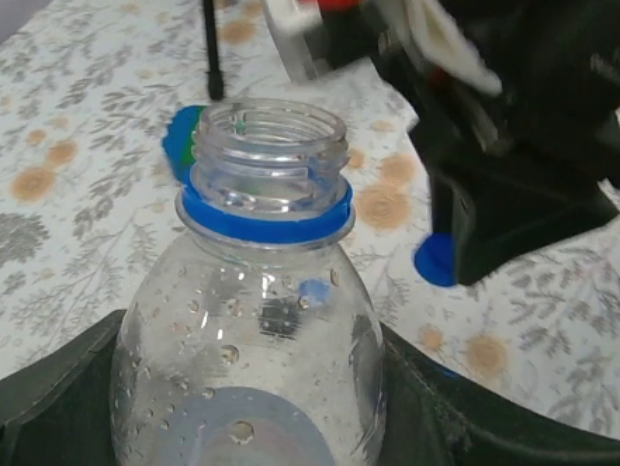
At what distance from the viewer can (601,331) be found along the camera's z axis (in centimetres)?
40.3

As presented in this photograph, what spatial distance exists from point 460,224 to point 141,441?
0.605ft

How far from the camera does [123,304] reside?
41.9 cm

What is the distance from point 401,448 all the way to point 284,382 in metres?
0.027

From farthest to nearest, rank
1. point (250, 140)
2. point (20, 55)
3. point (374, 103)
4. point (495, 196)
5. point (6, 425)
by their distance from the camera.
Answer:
point (20, 55) → point (374, 103) → point (495, 196) → point (250, 140) → point (6, 425)

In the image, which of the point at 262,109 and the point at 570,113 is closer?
the point at 262,109

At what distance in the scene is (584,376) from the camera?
0.386m

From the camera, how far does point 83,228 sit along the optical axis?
0.458 m

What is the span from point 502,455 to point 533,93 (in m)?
0.149

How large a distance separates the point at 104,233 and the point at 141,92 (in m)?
0.167

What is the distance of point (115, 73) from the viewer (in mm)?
560

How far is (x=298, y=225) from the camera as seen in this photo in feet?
0.303

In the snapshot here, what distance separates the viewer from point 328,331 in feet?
0.339

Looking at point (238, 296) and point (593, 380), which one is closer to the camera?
point (238, 296)

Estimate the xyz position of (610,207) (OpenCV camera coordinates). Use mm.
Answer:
(121, -10, 236)

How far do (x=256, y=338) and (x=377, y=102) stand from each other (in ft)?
1.498

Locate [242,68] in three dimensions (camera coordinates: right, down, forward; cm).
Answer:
(-6.9, -16.5, 55.8)

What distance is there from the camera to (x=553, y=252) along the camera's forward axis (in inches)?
17.24

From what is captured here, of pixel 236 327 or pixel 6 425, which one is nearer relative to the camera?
pixel 6 425

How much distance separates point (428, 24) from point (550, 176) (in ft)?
0.257

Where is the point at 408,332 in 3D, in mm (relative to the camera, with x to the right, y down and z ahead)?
(70, 72, 404)

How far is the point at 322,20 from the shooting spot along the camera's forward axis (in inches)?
6.25

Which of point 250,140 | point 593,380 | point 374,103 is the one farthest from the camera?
point 374,103
